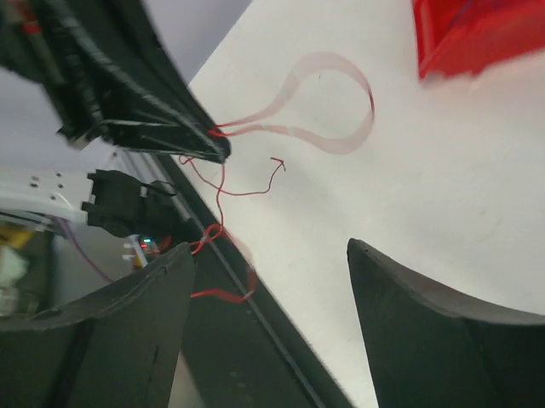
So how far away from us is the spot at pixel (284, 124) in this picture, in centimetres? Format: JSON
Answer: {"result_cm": 50.9}
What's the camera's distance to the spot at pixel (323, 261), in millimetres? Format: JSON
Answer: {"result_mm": 403}
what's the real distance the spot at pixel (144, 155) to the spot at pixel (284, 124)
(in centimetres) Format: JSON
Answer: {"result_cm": 35.1}
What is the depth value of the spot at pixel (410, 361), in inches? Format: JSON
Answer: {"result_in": 3.3}
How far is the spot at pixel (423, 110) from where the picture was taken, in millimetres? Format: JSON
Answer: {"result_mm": 392}
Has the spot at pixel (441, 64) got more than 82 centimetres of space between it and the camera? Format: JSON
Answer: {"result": false}
